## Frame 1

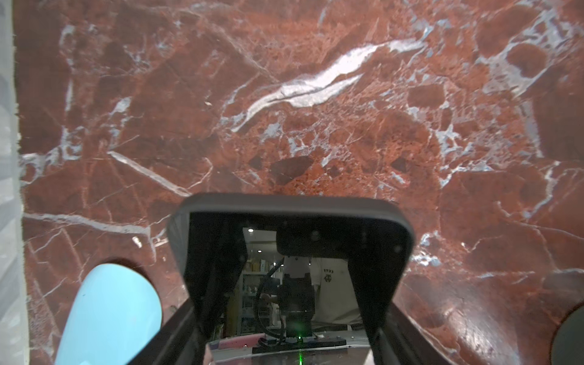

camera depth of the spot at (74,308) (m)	0.15
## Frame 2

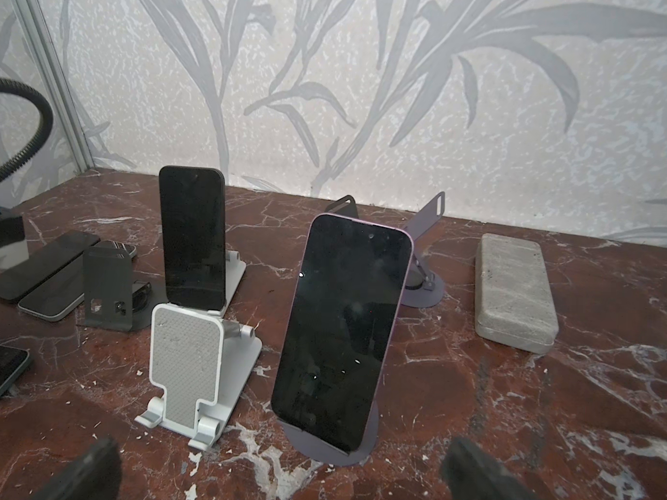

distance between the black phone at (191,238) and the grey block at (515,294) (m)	0.35
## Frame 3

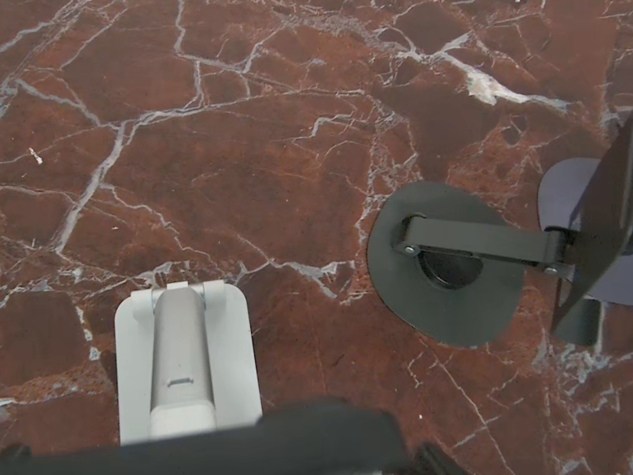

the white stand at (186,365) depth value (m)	0.14
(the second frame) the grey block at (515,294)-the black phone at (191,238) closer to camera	black phone
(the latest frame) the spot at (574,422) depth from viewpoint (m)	0.23
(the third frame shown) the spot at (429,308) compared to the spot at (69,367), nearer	spot at (69,367)
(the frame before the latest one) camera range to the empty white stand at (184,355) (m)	0.24
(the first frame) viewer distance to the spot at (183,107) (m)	0.14
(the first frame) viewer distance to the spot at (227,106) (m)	0.13
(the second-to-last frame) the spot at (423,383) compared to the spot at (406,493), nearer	spot at (406,493)
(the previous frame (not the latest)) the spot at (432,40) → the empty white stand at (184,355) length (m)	0.52
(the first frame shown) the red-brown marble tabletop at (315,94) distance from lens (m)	0.13
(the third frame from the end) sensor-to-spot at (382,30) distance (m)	0.12
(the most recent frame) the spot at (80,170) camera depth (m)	0.21
